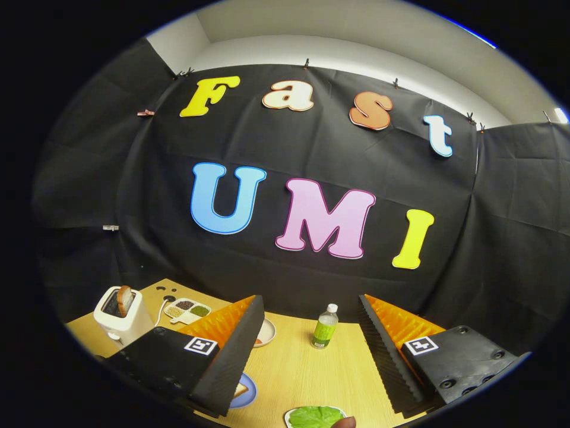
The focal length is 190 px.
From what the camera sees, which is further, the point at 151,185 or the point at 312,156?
the point at 151,185

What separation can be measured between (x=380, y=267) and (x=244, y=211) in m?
0.62

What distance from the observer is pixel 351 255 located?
72.8cm

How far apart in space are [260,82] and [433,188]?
100.9 centimetres

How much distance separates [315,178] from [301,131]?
239 mm

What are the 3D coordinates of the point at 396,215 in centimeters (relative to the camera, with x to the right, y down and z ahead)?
(45.8, 0.3, 70.8)

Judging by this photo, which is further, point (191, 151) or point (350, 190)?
point (191, 151)

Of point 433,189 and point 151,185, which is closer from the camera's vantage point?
point 433,189

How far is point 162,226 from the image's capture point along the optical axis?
82.8 centimetres

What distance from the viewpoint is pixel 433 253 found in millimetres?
697

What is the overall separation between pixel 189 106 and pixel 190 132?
0.21m

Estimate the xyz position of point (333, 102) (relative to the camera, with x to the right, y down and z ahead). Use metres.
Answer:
(0.190, -0.574, 0.715)

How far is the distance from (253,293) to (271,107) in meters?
0.93

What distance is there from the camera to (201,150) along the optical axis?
0.79 meters

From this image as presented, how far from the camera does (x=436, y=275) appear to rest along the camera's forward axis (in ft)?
2.30

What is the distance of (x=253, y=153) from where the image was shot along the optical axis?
76.0cm

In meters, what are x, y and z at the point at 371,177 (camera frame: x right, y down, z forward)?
(0.340, -0.172, 0.713)

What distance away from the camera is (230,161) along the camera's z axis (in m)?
0.77

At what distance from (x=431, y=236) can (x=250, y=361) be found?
2.995 ft

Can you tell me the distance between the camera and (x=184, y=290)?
760mm

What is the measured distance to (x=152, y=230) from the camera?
0.84 meters
